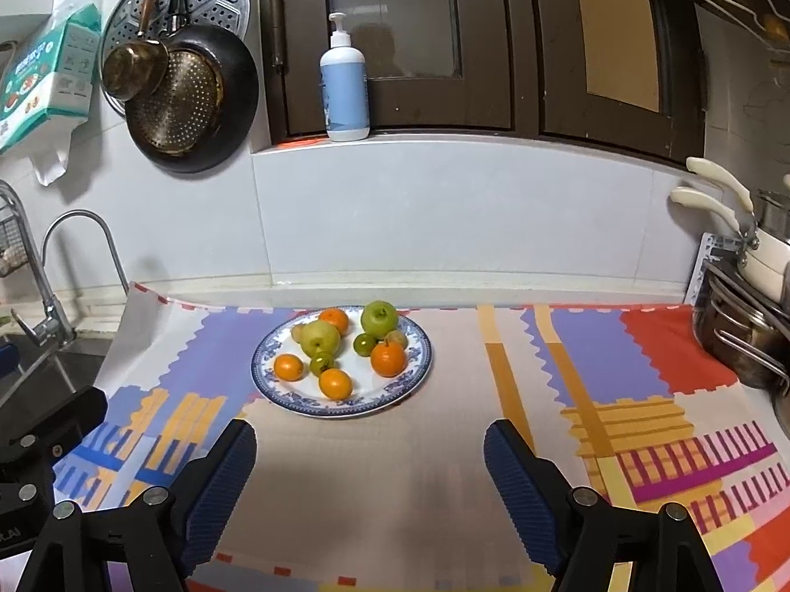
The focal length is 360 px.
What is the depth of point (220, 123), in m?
0.37
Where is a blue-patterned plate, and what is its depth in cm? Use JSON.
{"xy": [372, 392], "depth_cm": 37.4}
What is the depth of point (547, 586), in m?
0.18
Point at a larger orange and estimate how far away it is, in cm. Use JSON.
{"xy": [388, 358], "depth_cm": 38.8}
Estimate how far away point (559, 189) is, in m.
0.41
